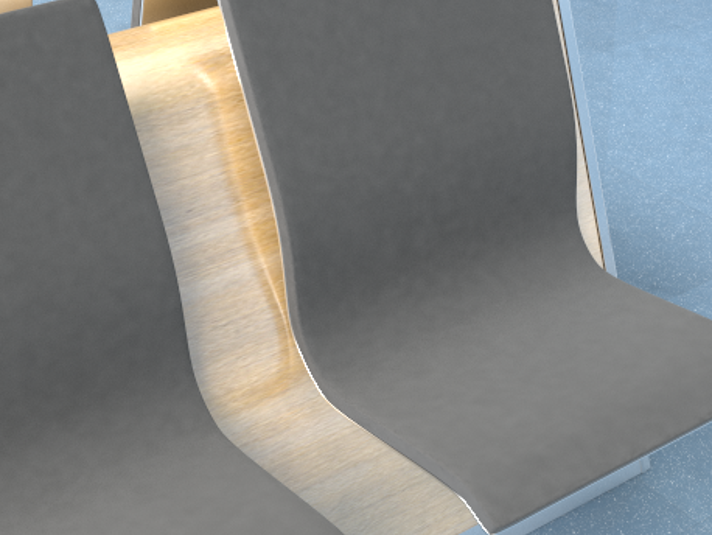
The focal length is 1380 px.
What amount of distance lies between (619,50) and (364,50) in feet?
6.84

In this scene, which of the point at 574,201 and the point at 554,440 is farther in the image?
the point at 574,201

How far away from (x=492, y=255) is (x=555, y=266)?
110 mm

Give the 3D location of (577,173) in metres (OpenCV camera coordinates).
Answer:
(0.34, -0.14, 2.10)

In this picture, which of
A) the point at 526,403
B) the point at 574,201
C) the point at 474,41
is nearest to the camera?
the point at 526,403

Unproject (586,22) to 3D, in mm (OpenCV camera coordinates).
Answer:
(651, -688, 3914)

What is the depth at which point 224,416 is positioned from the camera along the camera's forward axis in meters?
1.82

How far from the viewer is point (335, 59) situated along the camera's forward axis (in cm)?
178

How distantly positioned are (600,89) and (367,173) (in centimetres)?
184

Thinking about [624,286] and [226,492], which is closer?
[226,492]

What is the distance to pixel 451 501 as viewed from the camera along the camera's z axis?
6.66 feet

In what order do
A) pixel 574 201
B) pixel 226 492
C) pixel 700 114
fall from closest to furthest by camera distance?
pixel 226 492 → pixel 574 201 → pixel 700 114

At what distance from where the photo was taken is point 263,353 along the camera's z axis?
72.5 inches

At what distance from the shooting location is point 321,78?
177 centimetres

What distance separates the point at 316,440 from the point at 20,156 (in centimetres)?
58

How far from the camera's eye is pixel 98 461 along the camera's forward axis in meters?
1.67

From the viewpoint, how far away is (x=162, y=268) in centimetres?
168

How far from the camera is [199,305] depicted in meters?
1.78

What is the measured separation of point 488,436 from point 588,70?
2135 millimetres

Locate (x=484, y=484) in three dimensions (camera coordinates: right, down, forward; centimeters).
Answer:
(15, 25, 159)

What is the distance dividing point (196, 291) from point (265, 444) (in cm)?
23

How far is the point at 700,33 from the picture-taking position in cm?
383
